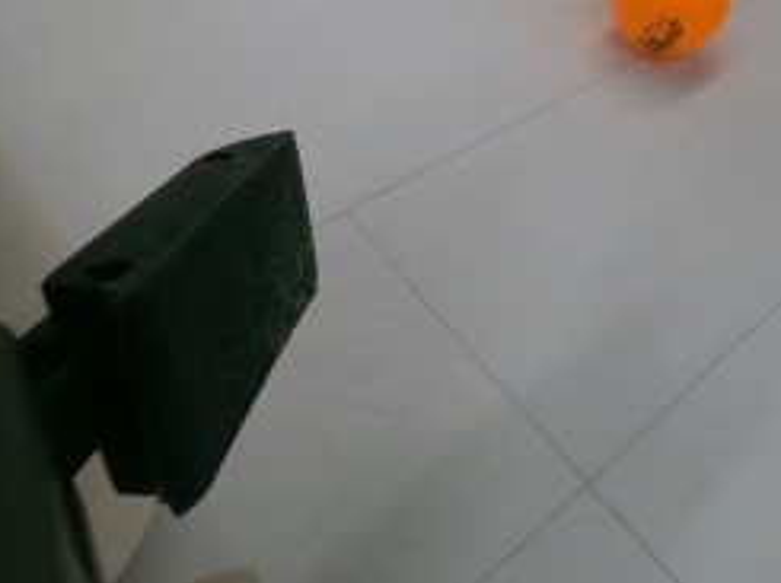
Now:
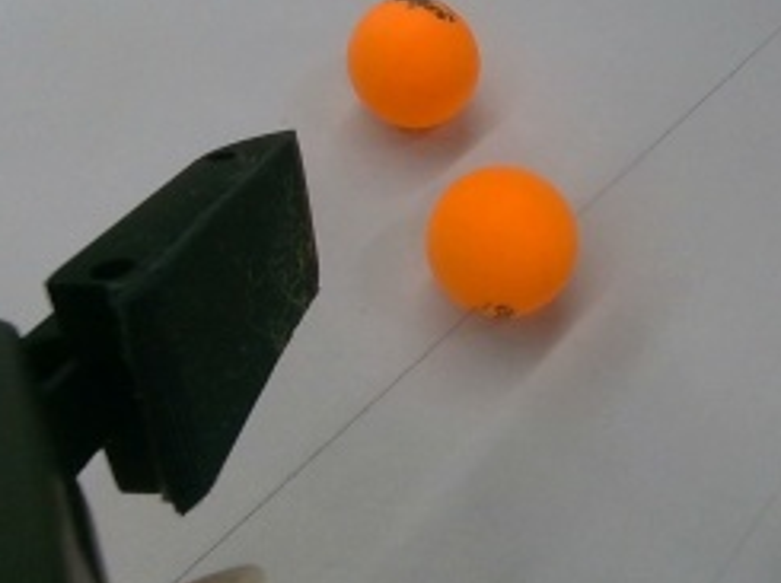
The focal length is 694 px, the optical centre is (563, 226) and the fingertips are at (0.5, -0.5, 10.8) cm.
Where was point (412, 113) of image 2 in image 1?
out of view
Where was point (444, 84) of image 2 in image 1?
out of view
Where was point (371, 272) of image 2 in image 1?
[550, 30]
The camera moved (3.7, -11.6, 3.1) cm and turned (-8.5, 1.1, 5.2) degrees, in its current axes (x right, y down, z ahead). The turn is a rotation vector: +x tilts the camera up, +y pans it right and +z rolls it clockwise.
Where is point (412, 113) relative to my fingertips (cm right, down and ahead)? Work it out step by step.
Same point in image 1: out of view, so can't triangulate
Estimated depth ≈ 20.5 cm
Right of the camera = (x − centre x) × depth / focal length = (412 − 563) × 20.5 / 694 = -4.5 cm
Down from the camera = (y − centre y) × depth / focal length = (113 − 226) × 20.5 / 694 = -3.3 cm
From the fingertips = (right, down, depth) − fingertips = (-4.5, -3.3, 20.5) − (0.5, -0.5, 10.8) = (-5.0, -2.8, 9.7) cm
Between the fingers? no
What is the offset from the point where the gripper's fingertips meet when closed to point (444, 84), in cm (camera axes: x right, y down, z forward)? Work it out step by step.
Same point in image 1: out of view, so can't triangulate
Estimated depth ≈ 20.3 cm
Right of the camera = (x − centre x) × depth / focal length = (444 − 563) × 20.3 / 694 = -3.5 cm
Down from the camera = (y − centre y) × depth / focal length = (84 − 226) × 20.3 / 694 = -4.2 cm
From the fingertips = (right, down, depth) − fingertips = (-3.5, -4.2, 20.3) − (0.5, -0.5, 10.8) = (-4.0, -3.7, 9.5) cm
Between the fingers? no
